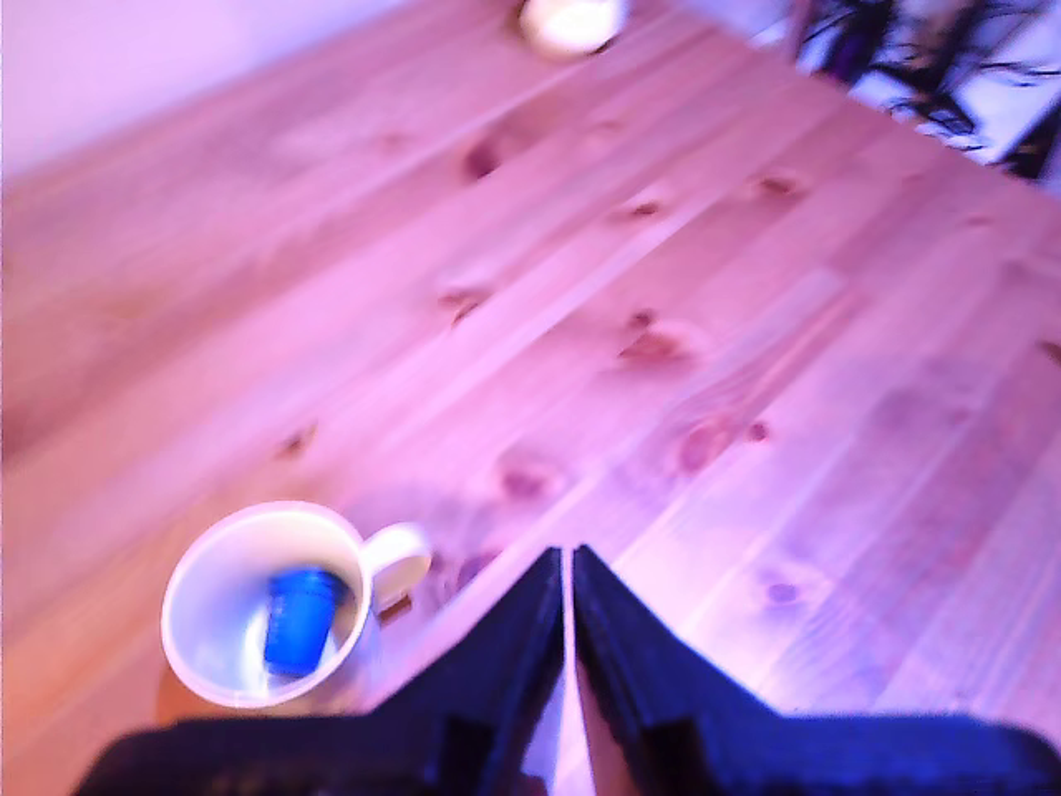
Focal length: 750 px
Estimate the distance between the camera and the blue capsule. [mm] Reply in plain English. I'd say 346 millimetres.
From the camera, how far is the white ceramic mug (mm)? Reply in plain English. Looks like 325 millimetres.
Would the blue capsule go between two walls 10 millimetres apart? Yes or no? no
